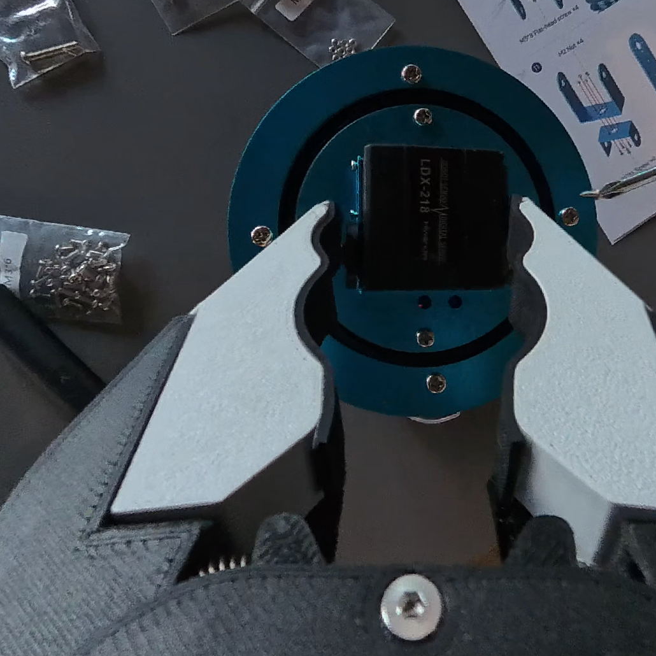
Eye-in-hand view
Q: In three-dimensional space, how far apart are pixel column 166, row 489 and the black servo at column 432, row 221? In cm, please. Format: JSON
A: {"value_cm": 9.1}
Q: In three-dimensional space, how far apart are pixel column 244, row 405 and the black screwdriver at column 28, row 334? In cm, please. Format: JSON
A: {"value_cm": 18.1}
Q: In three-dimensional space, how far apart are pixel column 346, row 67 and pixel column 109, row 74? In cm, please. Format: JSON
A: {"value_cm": 12.9}
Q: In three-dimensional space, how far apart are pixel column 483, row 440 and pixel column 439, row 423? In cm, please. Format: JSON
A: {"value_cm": 2.3}
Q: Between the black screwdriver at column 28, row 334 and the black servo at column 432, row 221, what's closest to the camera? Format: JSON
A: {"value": "black servo"}
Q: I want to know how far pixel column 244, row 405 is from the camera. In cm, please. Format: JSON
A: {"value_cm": 8.2}
